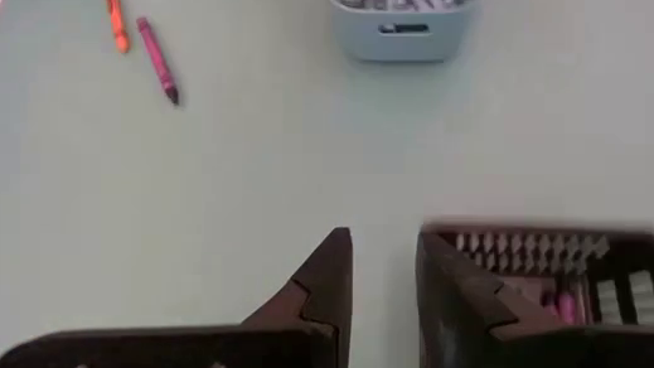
Is the pale blue bin at pixel column 427, row 38 beyond where the jaws end up after a 10 in advance along their pointing direction? Reply YES or NO.
NO
the 3d offset from hand to the purple-pink crayon at pixel column 159, row 63 in hand frame
6.1 in to the left, then 1.2 in up, then 8.8 in forward
How far left/right must the TCP travel to sit in line with the pale blue bin at pixel column 427, row 38?
1.6 in to the right
